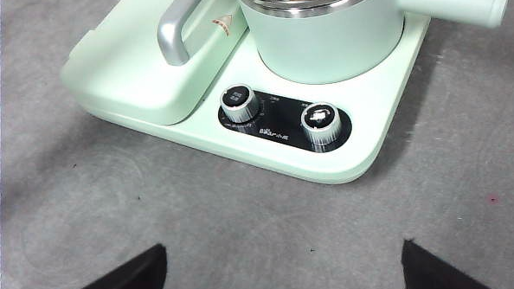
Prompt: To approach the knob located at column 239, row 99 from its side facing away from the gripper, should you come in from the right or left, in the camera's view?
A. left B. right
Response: A.

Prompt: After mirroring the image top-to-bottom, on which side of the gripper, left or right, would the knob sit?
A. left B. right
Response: A.

